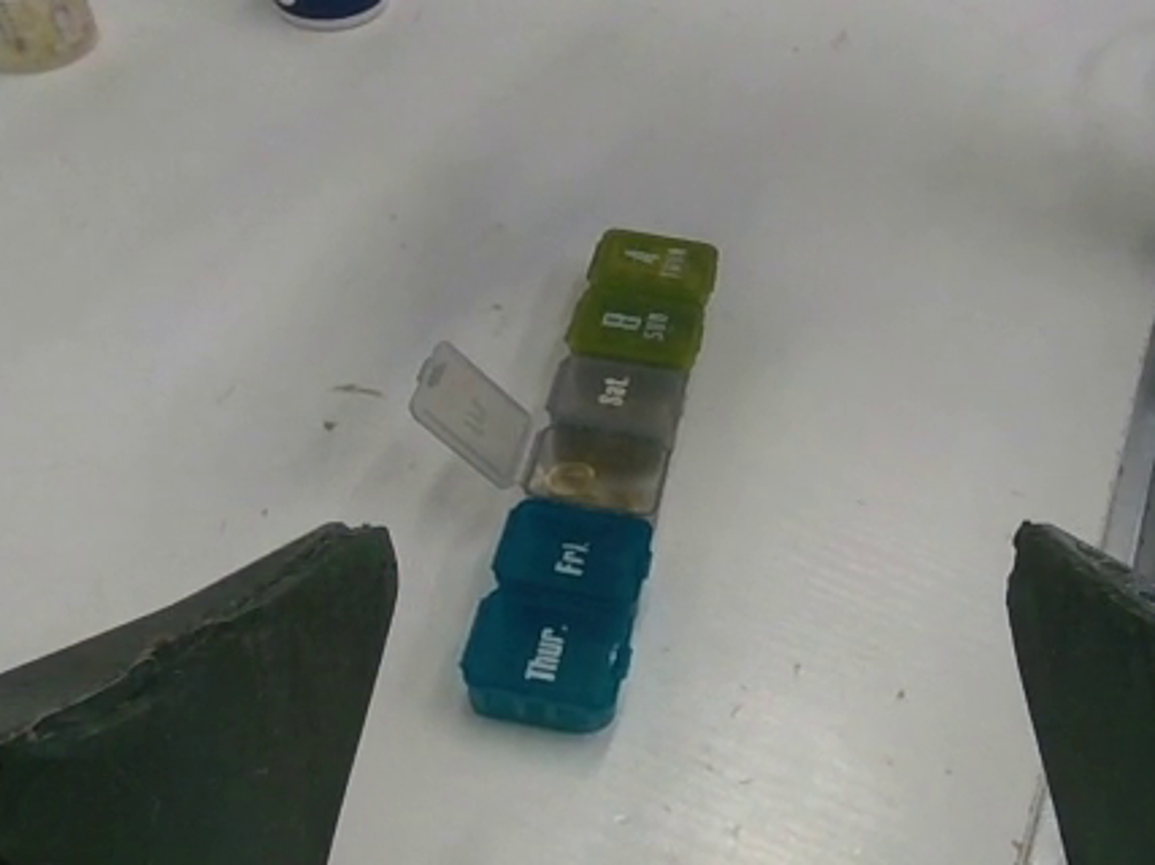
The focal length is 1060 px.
**Question:** How wide must the gripper open to fit around the pill box near [545, 655]?
**Answer:** 40 millimetres

**Question:** depth of the pill box near [545, 655]
**Answer:** 261 millimetres

